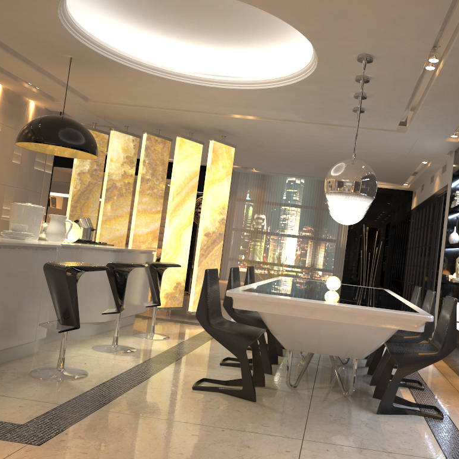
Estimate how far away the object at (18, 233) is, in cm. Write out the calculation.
Opposite edges: (0, 233), (33, 233)
Actual span ≈ 28.1 cm
Apparent span = 33 - 0 = 33 px
Focal length ≈ 530 px
Distance from the camera = focal length · actual span / apparent span = 530 · 28.1 / 33 = 451.3 cm
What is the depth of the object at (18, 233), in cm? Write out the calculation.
Opposite edges: (0, 233), (32, 233)
Actual span ≈ 27.7 cm
Apparent span = 32 - 0 = 32 px
Distance from the camera = focal length · actual span / apparent span = 530 · 27.7 / 32 = 458.8 cm
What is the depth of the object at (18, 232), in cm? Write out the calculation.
Opposite edges: (1, 231), (32, 234)
Actual span ≈ 26.7 cm
Apparent span = √((32 - 1)² + (234 - 231)²) = 31 px
Distance from the camera = focal length · actual span / apparent span = 530 · 26.7 / 31 = 456.5 cm
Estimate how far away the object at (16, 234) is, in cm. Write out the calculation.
Opposite edges: (0, 232), (33, 236)
Actual span ≈ 29.1 cm
Apparent span = √((33 - 0)² + (236 - 232)²) = 33 px
Distance from the camera = focal length · actual span / apparent span = 530 · 29.1 / 33 = 467.4 cm
